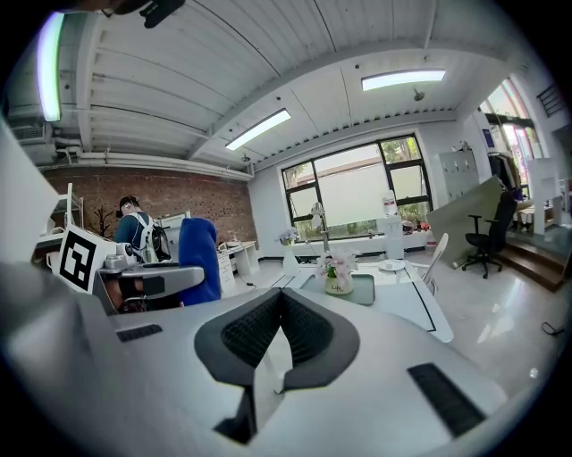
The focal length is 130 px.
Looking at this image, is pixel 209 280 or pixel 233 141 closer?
pixel 209 280

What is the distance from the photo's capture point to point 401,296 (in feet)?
1.228

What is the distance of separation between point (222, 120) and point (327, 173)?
100.71 inches

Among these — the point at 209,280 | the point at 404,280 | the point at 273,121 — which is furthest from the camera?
the point at 273,121

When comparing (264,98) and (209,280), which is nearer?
(209,280)

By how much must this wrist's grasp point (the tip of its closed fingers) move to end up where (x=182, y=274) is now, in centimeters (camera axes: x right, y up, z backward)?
(-11.3, -0.7, -2.6)

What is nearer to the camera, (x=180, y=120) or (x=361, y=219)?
(x=180, y=120)

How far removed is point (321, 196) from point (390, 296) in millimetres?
3138

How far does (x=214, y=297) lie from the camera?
16.1cm

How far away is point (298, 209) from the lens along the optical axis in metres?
3.679

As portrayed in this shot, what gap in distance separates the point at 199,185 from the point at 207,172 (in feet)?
1.118

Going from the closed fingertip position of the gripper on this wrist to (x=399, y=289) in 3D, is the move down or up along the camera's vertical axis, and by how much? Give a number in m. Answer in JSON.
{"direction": "down", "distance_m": 0.215}

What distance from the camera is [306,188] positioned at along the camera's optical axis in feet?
11.484

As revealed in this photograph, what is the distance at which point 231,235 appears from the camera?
332.9 cm

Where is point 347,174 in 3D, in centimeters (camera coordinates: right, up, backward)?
(151.1, 119.2, -297.2)

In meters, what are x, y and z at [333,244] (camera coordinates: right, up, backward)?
(1.148, -0.471, -3.012)

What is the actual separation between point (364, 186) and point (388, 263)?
277.5 cm

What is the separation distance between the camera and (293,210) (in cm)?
374.6

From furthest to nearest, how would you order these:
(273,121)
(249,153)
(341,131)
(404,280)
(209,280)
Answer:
1. (249,153)
2. (341,131)
3. (273,121)
4. (404,280)
5. (209,280)

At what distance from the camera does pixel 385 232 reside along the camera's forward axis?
2.211 meters

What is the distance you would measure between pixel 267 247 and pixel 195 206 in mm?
2251

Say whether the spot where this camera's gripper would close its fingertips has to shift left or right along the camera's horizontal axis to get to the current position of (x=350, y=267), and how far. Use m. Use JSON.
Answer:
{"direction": "right", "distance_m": 0.271}

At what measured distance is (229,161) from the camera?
10.573ft

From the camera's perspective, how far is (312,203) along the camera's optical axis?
3474mm

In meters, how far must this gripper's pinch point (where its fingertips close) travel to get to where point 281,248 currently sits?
3.674

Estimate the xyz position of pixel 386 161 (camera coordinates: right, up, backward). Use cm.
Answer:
(231.5, 142.7, -246.9)

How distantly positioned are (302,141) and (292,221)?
2.118 metres
